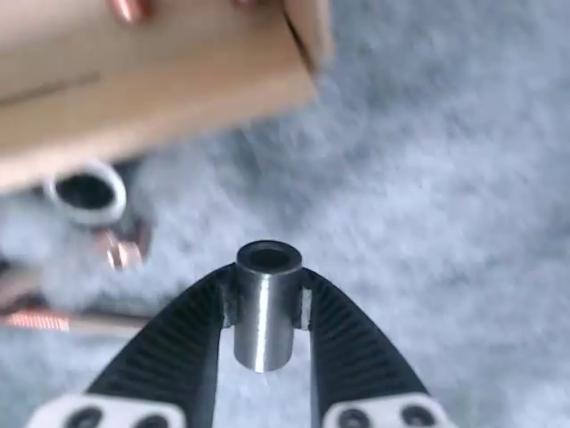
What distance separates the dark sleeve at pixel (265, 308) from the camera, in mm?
roughly 110 mm
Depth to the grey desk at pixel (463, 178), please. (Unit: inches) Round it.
roughly 5 in
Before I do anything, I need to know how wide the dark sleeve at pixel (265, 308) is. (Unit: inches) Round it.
roughly 1 in
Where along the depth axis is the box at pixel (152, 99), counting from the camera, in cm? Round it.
roughly 8 cm
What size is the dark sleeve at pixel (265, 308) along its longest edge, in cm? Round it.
roughly 4 cm
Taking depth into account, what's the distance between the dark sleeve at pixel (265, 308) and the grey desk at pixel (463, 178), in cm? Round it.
roughly 8 cm
